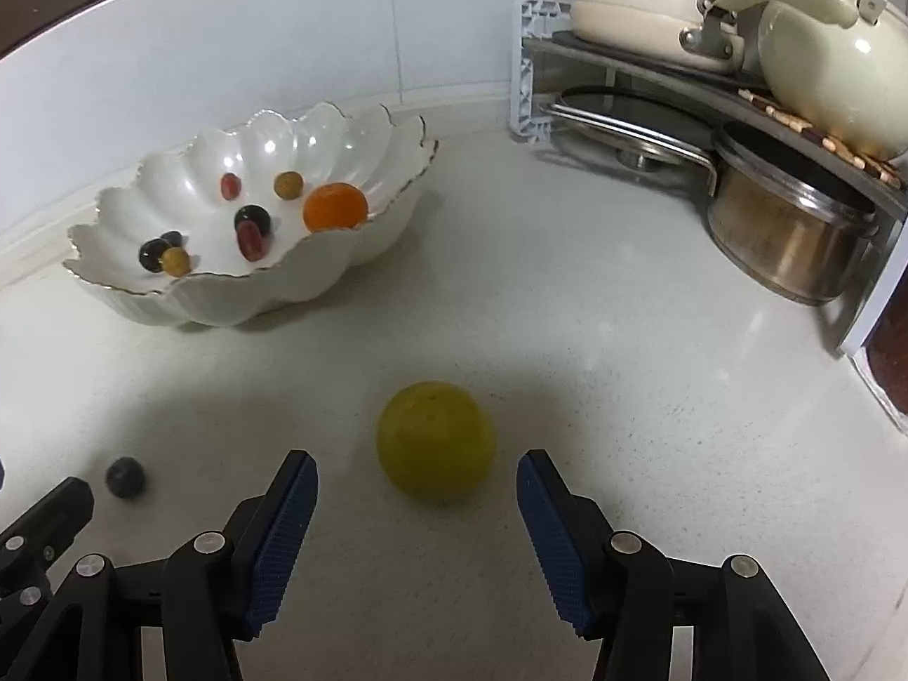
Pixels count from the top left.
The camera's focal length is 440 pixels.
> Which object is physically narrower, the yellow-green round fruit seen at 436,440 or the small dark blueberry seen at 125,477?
the small dark blueberry
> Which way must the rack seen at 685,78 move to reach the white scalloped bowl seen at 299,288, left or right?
left
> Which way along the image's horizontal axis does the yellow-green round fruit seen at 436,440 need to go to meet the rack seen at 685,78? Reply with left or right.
right
